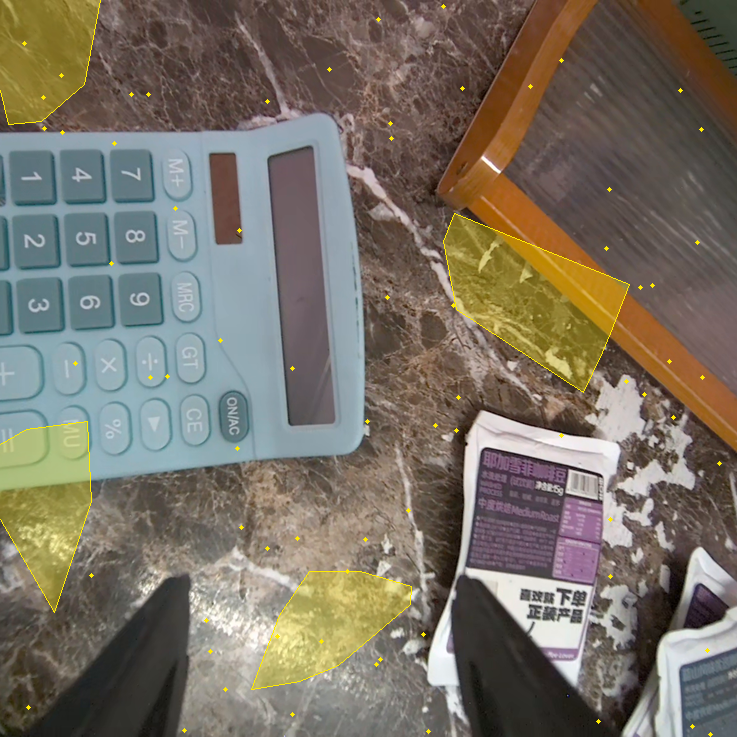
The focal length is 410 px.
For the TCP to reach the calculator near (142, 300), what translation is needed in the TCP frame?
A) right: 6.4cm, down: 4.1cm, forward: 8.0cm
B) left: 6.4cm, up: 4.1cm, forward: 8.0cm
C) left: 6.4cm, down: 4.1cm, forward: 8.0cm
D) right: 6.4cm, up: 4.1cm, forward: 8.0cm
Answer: B
